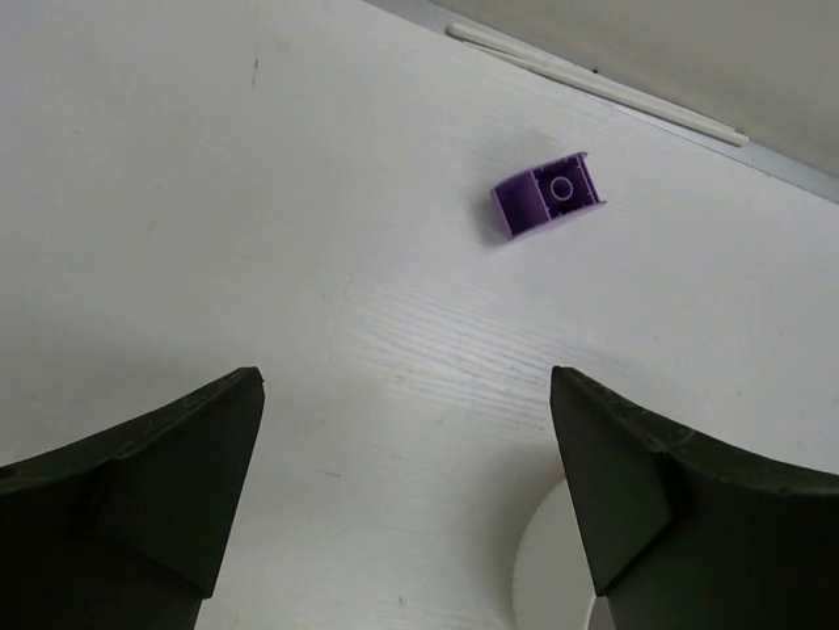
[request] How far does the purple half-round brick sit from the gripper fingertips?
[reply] About 19.8 cm straight-line.
